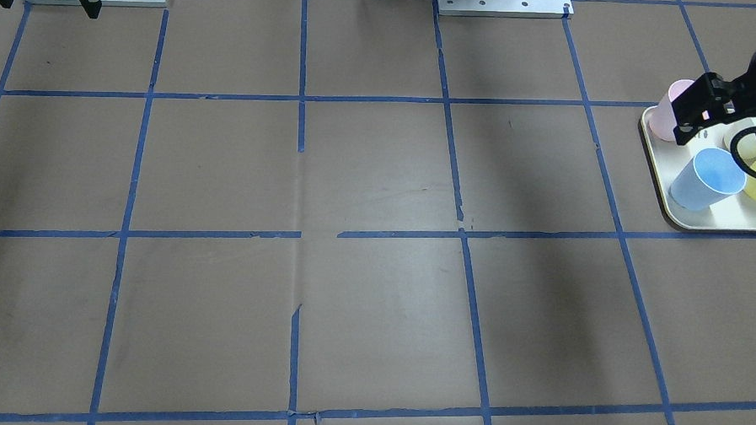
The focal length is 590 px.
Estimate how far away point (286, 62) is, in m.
1.002
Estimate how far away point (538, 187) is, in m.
0.911
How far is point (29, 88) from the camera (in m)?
0.951
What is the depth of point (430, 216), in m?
0.877
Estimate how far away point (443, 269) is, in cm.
83.5
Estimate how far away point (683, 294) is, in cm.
83.5
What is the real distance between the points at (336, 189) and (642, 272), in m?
0.458
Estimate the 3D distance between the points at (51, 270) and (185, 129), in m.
0.278
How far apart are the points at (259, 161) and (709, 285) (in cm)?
68.3
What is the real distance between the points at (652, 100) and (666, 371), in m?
0.438
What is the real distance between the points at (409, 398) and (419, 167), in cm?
33.5
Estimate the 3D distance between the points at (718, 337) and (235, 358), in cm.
65.6
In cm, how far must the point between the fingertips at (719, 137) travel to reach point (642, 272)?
28.3
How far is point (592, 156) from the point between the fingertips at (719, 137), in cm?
30.8
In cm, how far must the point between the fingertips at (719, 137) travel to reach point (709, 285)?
32.0
